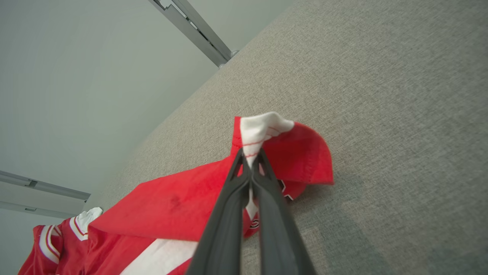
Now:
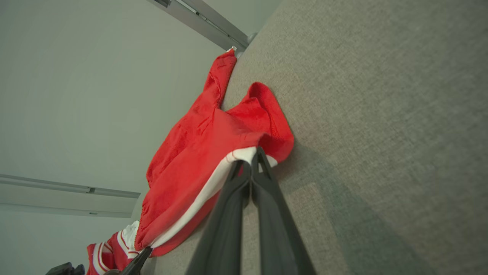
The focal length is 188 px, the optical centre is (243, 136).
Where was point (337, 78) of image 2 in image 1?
[305, 70]
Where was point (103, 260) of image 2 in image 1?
[51, 242]
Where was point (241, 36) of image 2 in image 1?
[225, 50]
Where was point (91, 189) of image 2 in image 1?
[32, 182]
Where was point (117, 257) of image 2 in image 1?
[68, 242]
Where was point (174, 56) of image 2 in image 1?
[160, 54]
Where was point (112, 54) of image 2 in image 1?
[97, 39]
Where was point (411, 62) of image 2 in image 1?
[349, 60]
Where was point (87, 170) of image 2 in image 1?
[33, 158]
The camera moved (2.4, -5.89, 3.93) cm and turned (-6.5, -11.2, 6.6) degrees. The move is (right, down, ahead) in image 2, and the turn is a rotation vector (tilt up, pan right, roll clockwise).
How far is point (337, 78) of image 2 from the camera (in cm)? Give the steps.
In image 1: (305, 70)
Lens distortion: small
With the camera's turn undone = (305, 70) rotated by (6.5, 11.2, -6.6) degrees = (343, 28)
Parallax in y = 28 - 78 = -50 px
Pixels from centre = 28 - 136 = -108 px
Depth = (focal length * move down - pixels from centre * move ahead) / parallax = (188 * (-5.89) - (-108) * 3.93) / (-50) = (-1107.32 - (-424.44)) / (-50) = -682.88 / (-50) = 13.7 cm
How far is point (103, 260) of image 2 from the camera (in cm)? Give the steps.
In image 1: (51, 242)
Lens distortion: too large to triangulate
Estimated depth ~ 34.8 cm
